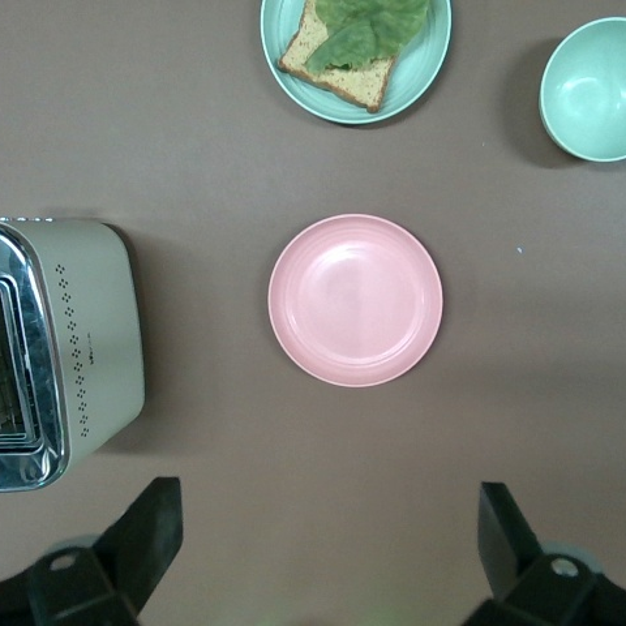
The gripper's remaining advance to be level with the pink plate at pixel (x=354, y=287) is 43.0 cm.
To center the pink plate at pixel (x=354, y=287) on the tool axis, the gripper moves 0.1 cm to the left and 6.1 cm up.
